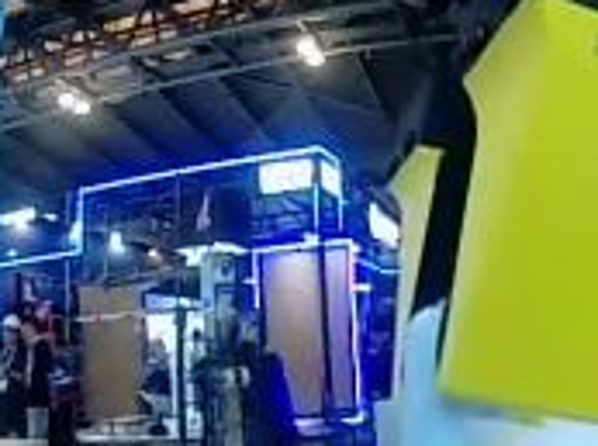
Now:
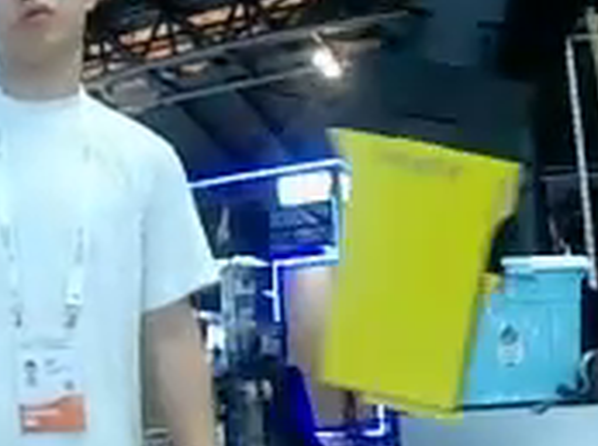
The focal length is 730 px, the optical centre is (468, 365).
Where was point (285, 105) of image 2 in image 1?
[267, 93]
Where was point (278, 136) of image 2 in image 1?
[260, 123]
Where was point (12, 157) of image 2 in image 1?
moved
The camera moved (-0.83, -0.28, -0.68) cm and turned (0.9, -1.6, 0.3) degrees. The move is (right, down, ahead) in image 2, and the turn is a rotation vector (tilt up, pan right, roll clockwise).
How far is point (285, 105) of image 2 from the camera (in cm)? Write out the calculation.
Same point in image 1: (267, 93)
Lens distortion: too large to triangulate
Depth by eye ≈ 627.6 cm
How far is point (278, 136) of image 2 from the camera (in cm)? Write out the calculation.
Same point in image 1: (260, 123)
Lens distortion: too large to triangulate
Depth by eye ≈ 633.1 cm
